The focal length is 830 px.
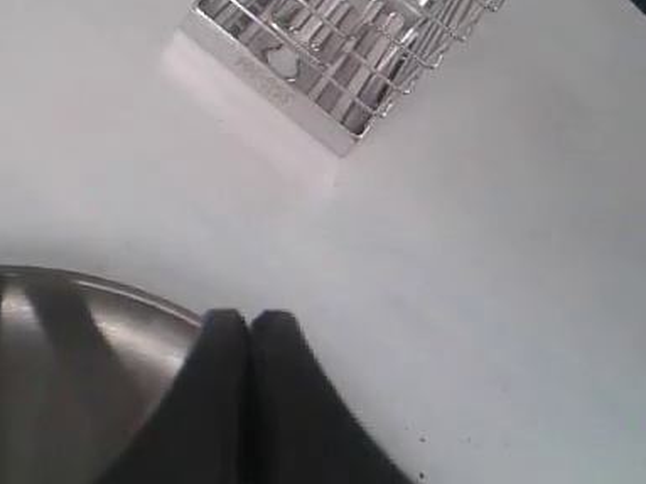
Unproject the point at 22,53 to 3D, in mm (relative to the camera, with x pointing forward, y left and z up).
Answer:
(312, 118, 74)

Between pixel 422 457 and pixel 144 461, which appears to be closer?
pixel 144 461

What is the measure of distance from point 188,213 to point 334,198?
0.077 meters

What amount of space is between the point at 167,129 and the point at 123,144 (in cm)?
2.3

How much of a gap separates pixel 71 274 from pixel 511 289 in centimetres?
21.3

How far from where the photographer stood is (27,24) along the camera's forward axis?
12.63 inches

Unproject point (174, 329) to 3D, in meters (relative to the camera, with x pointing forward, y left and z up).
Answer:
(0.286, 0.051, -0.030)

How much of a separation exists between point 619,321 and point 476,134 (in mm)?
116

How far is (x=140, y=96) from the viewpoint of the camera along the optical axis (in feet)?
1.098

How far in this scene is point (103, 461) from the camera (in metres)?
0.251

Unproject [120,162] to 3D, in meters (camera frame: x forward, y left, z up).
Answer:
(0.312, 0.078, 0.030)

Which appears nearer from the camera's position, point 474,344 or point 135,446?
point 135,446

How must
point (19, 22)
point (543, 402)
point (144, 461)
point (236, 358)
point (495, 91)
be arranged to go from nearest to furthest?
1. point (144, 461)
2. point (236, 358)
3. point (19, 22)
4. point (543, 402)
5. point (495, 91)

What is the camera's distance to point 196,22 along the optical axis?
364mm

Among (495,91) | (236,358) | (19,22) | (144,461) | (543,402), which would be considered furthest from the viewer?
(495,91)

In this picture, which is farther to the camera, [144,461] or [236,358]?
[236,358]

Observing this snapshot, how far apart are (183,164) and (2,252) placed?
3.41 inches

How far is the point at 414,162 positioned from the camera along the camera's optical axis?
0.413m

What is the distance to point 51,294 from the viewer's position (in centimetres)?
26.7

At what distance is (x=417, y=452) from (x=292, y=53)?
0.188 m

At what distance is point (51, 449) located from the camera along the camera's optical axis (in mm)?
245

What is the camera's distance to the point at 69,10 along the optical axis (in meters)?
0.337

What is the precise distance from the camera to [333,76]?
407 mm
